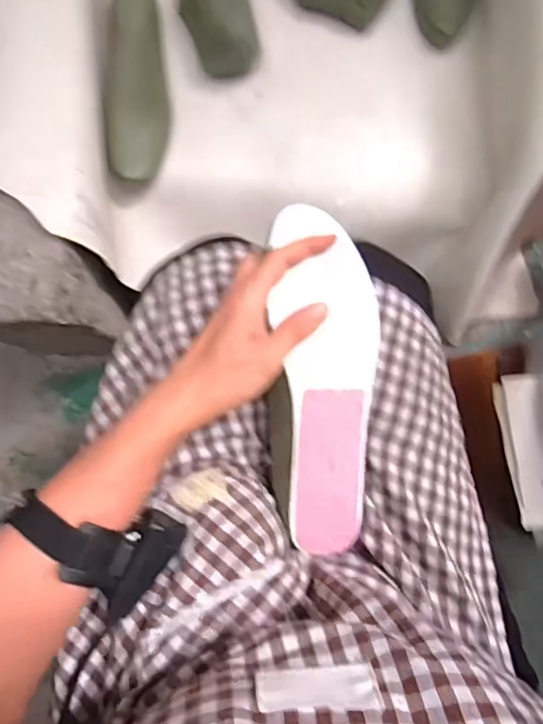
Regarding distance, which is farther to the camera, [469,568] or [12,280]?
[12,280]

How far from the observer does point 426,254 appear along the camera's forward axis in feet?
2.556

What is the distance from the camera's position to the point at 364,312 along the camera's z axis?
0.409 m

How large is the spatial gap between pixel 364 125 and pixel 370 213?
11.7 centimetres

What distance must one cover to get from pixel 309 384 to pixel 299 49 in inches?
21.90

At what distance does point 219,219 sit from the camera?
2.448 feet

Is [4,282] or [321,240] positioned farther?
[4,282]

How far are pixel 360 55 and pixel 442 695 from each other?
2.515 feet

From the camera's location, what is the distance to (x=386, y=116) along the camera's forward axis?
2.508 feet

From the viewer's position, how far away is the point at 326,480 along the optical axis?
409mm

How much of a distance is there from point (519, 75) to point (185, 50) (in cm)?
41.9

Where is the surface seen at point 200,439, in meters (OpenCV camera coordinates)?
(-0.055, 0.060, 0.426)

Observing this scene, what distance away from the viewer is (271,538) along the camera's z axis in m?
0.392

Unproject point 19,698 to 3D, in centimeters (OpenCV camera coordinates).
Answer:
(-14.5, 19.3, 31.5)

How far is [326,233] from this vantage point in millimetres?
401

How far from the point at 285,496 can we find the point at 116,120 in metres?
0.531

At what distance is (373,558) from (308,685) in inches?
6.68

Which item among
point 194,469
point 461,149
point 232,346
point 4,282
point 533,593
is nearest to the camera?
point 232,346

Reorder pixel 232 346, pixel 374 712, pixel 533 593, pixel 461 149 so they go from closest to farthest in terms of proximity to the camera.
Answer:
pixel 374 712, pixel 232 346, pixel 461 149, pixel 533 593

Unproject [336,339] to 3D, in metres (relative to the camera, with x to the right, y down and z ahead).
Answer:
(0.047, -0.017, 0.403)

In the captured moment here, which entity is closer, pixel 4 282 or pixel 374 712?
pixel 374 712

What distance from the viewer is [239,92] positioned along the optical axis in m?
0.736

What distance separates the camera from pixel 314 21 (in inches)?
29.45
